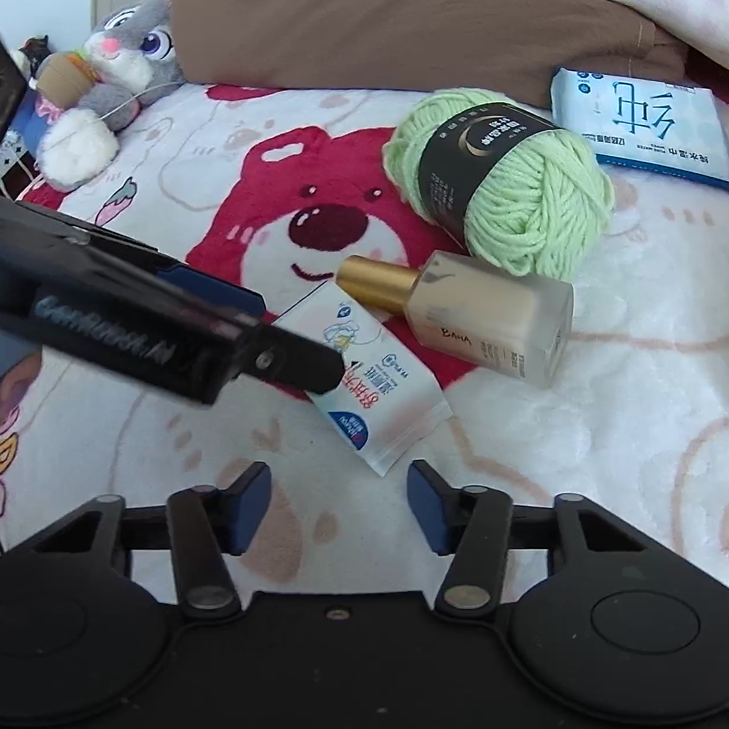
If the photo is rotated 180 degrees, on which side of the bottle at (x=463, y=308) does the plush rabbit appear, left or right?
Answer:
right
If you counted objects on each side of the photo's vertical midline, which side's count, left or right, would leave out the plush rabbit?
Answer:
right
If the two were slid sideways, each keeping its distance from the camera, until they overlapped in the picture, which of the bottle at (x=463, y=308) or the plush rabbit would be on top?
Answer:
the bottle
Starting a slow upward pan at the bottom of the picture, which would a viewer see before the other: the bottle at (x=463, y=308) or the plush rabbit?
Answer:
the bottle
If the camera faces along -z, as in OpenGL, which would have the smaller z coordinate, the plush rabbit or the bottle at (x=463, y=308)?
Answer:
the plush rabbit
